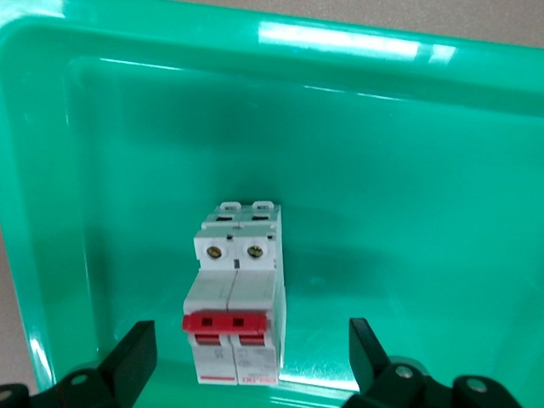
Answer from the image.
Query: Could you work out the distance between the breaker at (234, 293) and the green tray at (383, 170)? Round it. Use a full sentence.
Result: The 3D distance between the breaker at (234, 293) and the green tray at (383, 170) comes to 4 inches.
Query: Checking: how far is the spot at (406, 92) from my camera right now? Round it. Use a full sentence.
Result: By my estimate, the spot at (406, 92) is 6 inches from the camera.
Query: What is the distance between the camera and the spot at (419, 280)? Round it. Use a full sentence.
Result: The estimated depth of the spot at (419, 280) from the camera is 7 inches.
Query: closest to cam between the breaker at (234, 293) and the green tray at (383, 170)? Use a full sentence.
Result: Of the breaker at (234, 293) and the green tray at (383, 170), nearest the camera position is the breaker.
